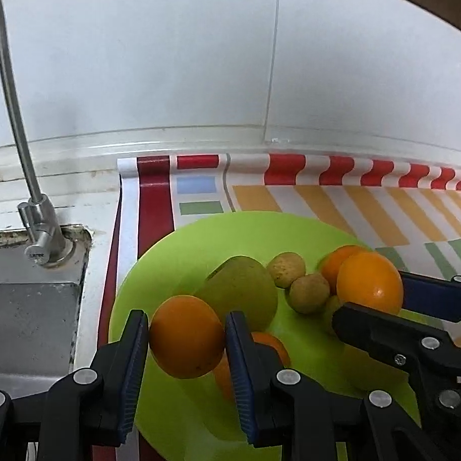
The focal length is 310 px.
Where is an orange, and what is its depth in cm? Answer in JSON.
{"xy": [186, 335], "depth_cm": 11.4}
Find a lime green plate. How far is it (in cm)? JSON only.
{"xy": [242, 223], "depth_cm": 25.7}
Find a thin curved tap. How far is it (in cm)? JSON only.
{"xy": [10, 104], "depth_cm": 17.6}
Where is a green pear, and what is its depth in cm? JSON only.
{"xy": [242, 288], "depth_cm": 16.5}
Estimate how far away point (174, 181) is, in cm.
32.0
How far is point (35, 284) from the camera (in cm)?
25.0
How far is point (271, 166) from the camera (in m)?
0.315
